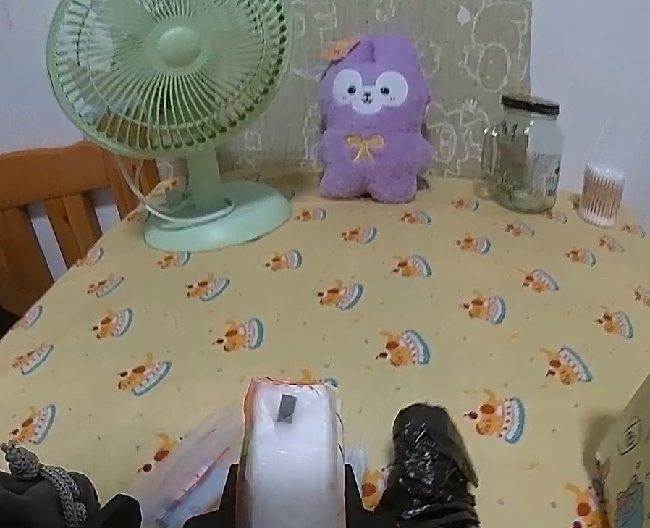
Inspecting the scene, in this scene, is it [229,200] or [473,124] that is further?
[473,124]

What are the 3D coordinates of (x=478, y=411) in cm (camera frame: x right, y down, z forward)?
(9.0, 8.2, 23.9)

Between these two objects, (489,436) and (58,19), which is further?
(58,19)

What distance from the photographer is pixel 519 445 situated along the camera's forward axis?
0.705 ft

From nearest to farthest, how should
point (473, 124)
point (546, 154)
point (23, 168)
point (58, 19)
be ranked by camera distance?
1. point (58, 19)
2. point (546, 154)
3. point (473, 124)
4. point (23, 168)

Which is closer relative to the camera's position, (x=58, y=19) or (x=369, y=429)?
(x=369, y=429)

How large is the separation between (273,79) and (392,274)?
20.9 centimetres

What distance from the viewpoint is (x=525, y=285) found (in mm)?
362

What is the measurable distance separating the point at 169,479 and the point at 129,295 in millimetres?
231

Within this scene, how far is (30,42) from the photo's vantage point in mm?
558

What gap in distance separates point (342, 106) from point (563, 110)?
0.316m

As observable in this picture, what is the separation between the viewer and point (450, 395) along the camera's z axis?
25.2 centimetres

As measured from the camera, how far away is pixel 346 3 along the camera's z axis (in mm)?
524

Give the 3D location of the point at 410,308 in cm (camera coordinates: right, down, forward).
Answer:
(6.4, 3.2, 33.4)

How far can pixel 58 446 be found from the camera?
0.733 ft

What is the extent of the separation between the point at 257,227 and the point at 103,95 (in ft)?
0.697

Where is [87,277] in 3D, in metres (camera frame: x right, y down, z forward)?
(-0.245, 0.005, 0.421)

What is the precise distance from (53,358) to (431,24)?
575mm

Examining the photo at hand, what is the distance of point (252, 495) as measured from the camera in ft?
0.270

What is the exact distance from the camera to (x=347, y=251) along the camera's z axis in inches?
16.61

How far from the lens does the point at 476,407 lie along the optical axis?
24.2cm

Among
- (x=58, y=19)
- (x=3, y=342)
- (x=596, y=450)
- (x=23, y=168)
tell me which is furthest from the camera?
(x=23, y=168)

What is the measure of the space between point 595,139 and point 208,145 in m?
0.528
